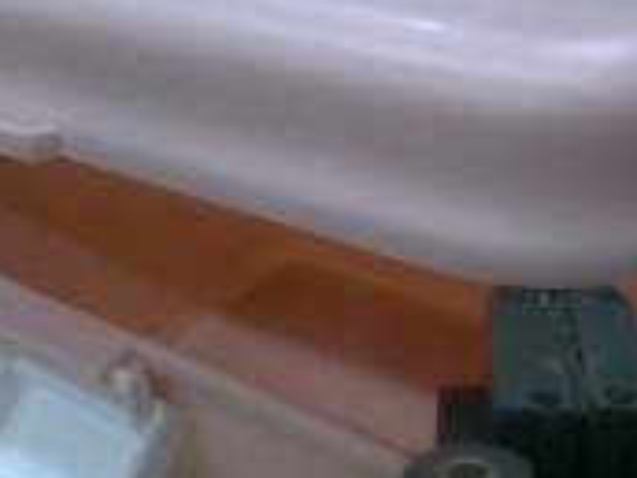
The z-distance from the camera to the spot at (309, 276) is 14.1 in.
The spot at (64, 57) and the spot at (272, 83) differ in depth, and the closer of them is the spot at (272, 83).
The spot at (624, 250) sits 3.2 in from the camera.
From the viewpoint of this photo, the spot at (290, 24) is 3.7 in away.
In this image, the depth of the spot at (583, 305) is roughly 3.5 in.
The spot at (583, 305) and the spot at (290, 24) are 1.8 in apart.
